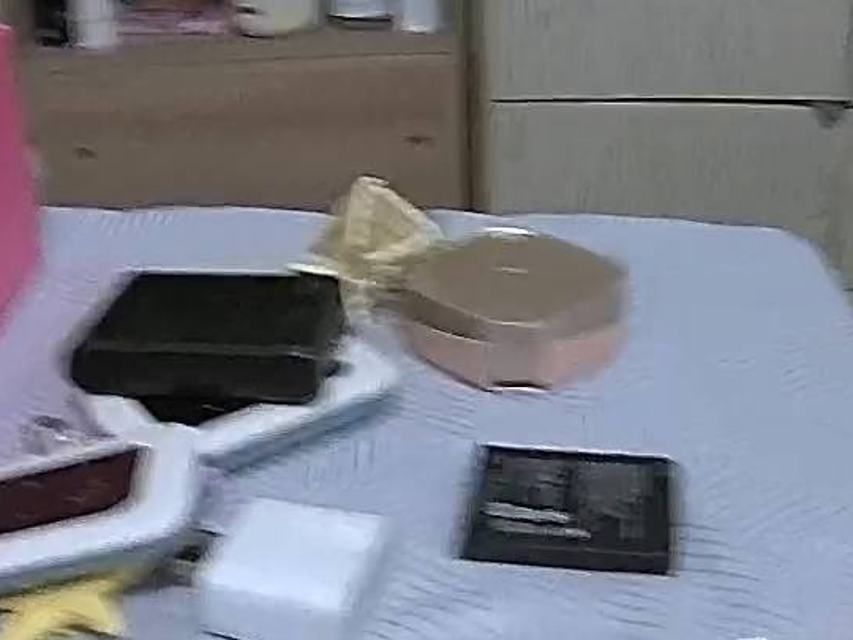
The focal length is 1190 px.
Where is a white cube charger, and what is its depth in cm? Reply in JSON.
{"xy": [296, 576], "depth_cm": 30.7}
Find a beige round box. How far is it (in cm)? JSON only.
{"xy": [517, 297], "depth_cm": 42.8}
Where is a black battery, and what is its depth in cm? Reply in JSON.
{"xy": [569, 508], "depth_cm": 35.4}
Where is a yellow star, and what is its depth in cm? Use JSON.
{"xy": [56, 615], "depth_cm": 31.3}
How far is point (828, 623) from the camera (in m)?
0.307
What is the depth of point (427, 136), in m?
1.214
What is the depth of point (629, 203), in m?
1.207
